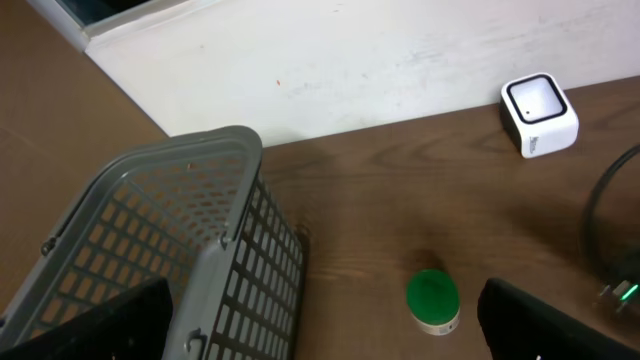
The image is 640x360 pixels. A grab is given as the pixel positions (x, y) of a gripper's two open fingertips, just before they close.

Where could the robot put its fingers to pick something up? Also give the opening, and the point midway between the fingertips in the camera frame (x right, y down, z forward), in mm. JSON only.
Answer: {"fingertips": [[402, 308], [466, 297]], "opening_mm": 85, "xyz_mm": [149, 164, 433]}

